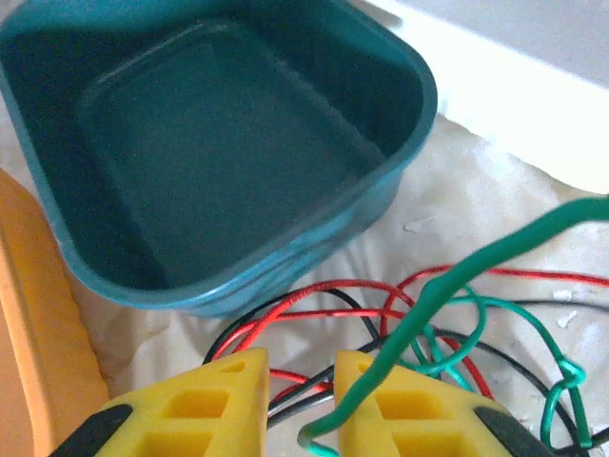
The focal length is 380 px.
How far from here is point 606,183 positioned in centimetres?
17.3

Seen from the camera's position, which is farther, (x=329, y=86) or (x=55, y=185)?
(x=329, y=86)

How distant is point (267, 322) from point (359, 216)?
63 millimetres

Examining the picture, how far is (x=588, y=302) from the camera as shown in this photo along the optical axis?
0.17 metres

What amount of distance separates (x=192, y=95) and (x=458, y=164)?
0.18 metres

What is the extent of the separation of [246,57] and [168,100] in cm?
6.4

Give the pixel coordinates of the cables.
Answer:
(454, 279)

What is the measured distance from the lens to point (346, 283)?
0.18m

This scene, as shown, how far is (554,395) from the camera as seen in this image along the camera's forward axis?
0.15 meters

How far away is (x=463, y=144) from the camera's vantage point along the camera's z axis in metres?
0.21

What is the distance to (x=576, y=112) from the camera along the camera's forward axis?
15.2 centimetres

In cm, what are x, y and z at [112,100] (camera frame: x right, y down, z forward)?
(-13.4, -9.5, 26.8)

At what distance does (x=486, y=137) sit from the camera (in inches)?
8.22

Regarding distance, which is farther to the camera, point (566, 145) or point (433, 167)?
point (433, 167)

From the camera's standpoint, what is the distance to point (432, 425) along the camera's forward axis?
5.8 cm

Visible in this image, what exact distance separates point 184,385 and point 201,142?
7.54 inches

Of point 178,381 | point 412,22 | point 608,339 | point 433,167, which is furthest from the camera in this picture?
point 433,167

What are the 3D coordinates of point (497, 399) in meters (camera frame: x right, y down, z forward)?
(0.082, 0.069, 0.153)
